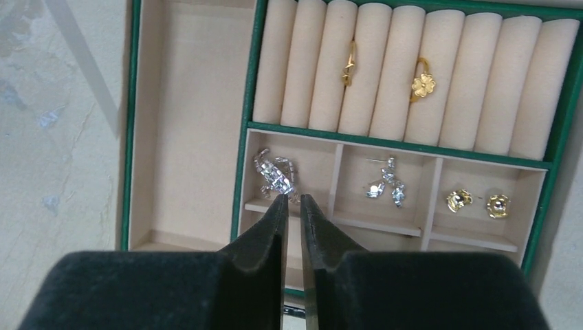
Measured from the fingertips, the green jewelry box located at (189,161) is 0.071 m away.
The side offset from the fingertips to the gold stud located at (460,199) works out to 0.087 m right.
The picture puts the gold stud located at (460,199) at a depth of 0.156 m.
